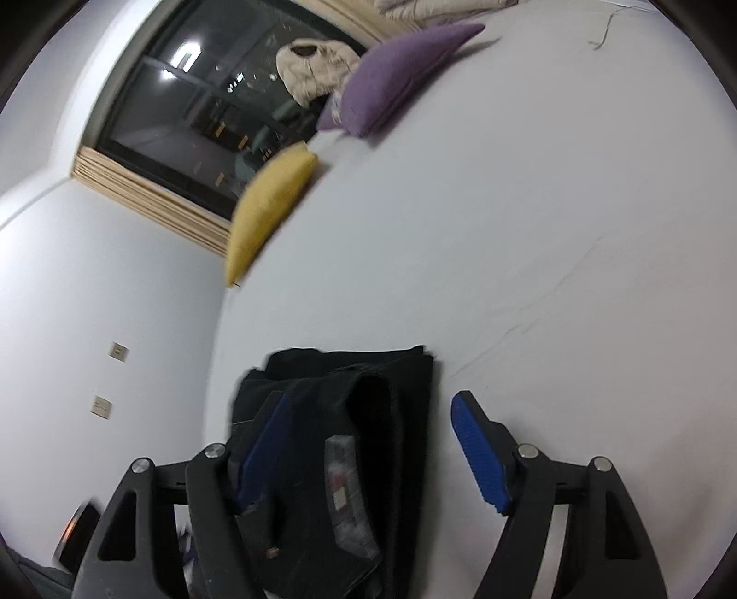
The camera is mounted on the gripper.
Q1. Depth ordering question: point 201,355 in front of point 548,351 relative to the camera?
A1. No

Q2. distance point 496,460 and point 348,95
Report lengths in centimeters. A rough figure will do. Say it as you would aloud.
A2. Sixty-five centimetres

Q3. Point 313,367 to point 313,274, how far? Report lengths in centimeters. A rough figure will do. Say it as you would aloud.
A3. Seventeen centimetres

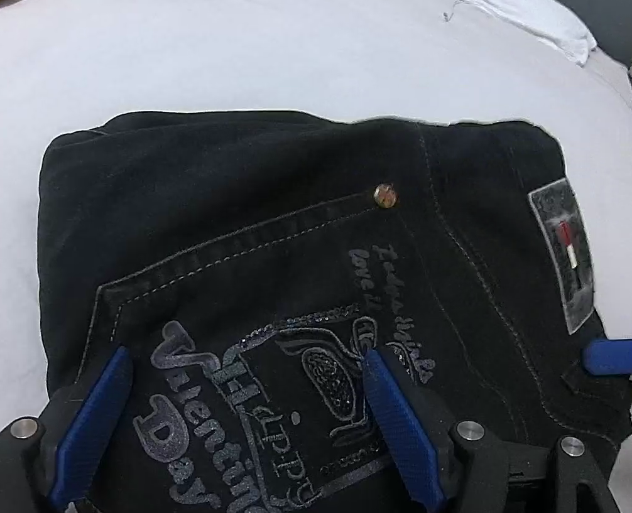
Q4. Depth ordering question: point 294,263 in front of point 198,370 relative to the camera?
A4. No

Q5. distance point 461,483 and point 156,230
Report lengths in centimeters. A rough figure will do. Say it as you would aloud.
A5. Eleven centimetres

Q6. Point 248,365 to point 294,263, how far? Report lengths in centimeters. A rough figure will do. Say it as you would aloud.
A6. Four centimetres

